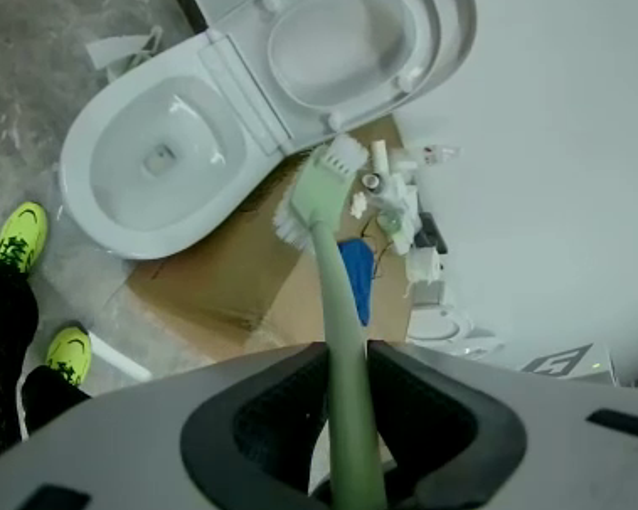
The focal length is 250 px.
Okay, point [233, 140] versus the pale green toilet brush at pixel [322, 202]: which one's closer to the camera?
The pale green toilet brush at pixel [322, 202]
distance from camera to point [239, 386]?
7.6 centimeters
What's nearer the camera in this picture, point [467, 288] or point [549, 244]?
Point [549, 244]
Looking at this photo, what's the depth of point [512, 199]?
58.4 centimeters
